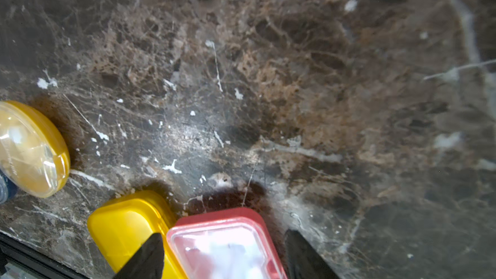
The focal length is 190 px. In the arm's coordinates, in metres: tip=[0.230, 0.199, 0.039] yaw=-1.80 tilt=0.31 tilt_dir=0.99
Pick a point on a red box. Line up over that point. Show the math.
Red box: at (224, 259)
Spot straight below the gripper: (232, 222)
Offset right in the image ≈ -0.004 m
Offset up in the image ≈ -0.030 m
Image right, in the arm's axes = (cos(yaw), sin(yaw)) = (cos(-1.80), sin(-1.80)) = (-0.227, -0.974)
Image up, in the arm's axes = (-sin(yaw), cos(yaw)) = (0.974, -0.227)
Move = offset right * image right + offset up * image up = -0.004 * (-0.227, -0.974) + (-0.030) * (0.974, -0.227) = (-0.028, 0.011) m
New position = tip + move = (0.230, 0.199) + (-0.028, 0.011) = (0.202, 0.210) m
Distance to move = sqrt((-0.028)^2 + 0.011^2) = 0.030 m
Lined up before the move (within 0.02 m)? 0.030 >= 0.02, so no
